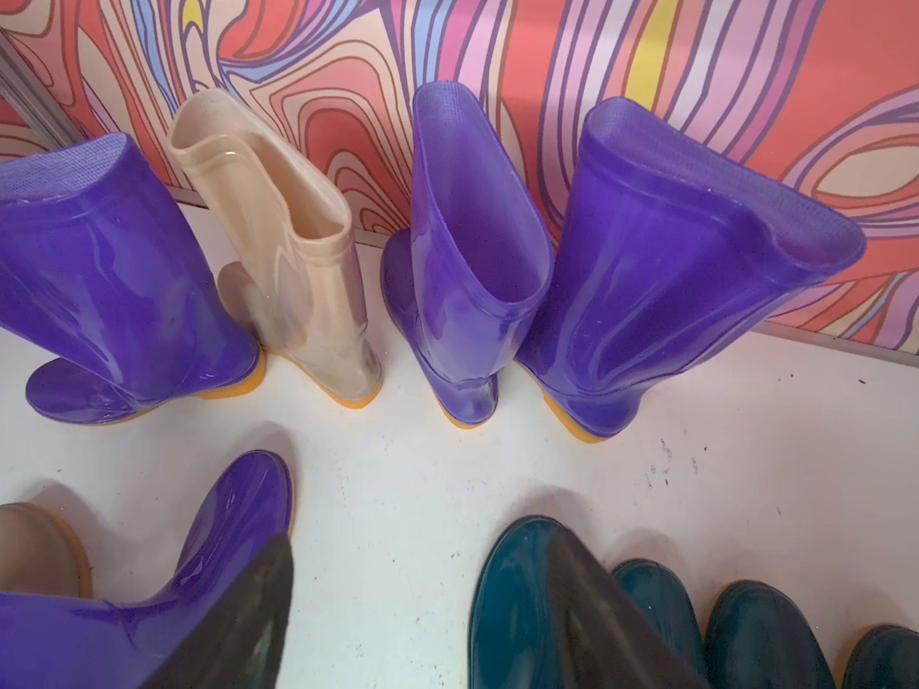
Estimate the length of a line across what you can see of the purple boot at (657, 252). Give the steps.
Actual size ≈ 14.2 cm
Edge pixels: (580, 144), (725, 346)
Apparent size = sqrt((725 - 580)^2 + (346 - 144)^2) = 249 px
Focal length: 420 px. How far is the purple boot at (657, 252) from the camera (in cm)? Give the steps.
Distance from the camera = focal length * actual size / apparent size = 420 * 14.2 / 249 = 24.0 cm
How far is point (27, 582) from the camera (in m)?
0.336
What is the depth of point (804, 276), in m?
0.194
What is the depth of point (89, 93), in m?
0.558
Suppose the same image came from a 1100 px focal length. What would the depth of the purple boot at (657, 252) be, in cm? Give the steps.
Distance from the camera = focal length * actual size / apparent size = 1100 * 14.2 / 249 = 62.7 cm
